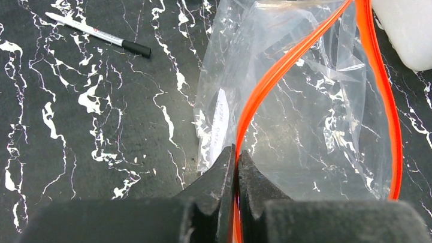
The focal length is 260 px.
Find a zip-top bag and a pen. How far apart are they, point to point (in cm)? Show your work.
Zip-top bag: at (301, 126), depth ≈ 38.1 cm
Pen: at (98, 34), depth ≈ 37.3 cm
Offset across the image ≈ 32.4 cm
Depth offset = 38.1 − 37.3 = 0.8 cm
Total distance = √(offset across the image² + depth offset²) = √(32.4² + 0.8²) = 32.4 cm
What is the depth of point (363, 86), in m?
0.412
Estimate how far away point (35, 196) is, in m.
0.304
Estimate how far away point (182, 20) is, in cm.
40.8
